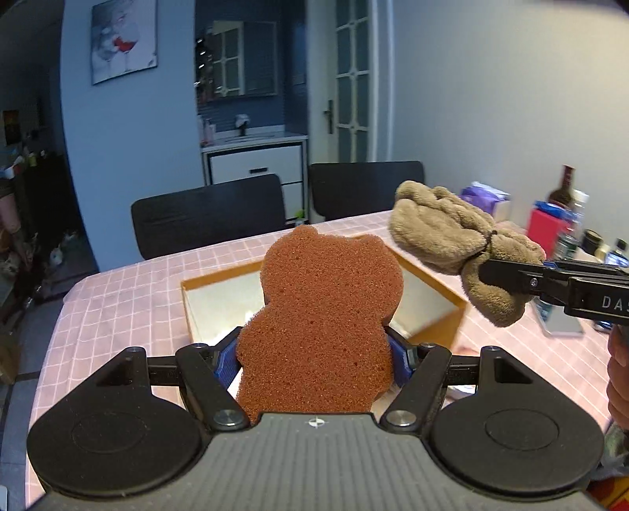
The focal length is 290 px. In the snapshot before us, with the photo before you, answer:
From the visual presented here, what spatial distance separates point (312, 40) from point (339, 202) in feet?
4.849

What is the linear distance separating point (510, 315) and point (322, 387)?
127 millimetres

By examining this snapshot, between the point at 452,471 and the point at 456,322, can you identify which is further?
the point at 456,322

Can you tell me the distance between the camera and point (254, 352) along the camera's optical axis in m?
0.117

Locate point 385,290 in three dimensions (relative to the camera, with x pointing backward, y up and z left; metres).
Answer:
(-0.132, -0.012, -0.031)

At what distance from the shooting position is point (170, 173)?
1.607 meters

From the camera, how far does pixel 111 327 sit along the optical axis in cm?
40.6

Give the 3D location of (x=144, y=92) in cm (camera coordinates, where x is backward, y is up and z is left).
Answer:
(-129.0, 100.8, 102.0)

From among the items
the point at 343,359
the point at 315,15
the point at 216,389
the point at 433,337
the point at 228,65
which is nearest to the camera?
the point at 216,389

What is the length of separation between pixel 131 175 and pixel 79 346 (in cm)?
151.8

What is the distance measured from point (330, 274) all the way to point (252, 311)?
0.288 m

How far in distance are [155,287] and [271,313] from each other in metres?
0.487

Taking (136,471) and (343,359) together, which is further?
(343,359)

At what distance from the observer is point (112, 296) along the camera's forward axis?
1.575 ft

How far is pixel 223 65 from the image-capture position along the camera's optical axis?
219.1cm

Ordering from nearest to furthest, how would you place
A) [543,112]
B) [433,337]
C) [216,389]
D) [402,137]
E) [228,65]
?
[216,389], [433,337], [543,112], [402,137], [228,65]

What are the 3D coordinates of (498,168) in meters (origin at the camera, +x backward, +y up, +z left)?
(-0.789, 0.313, -0.587)

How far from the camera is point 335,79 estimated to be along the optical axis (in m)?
1.645

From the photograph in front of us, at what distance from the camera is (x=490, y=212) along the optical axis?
0.765 m

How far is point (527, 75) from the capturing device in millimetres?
561

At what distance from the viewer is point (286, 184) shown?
6.749 ft

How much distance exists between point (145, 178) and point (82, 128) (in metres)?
0.563

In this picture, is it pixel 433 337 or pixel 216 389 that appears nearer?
pixel 216 389
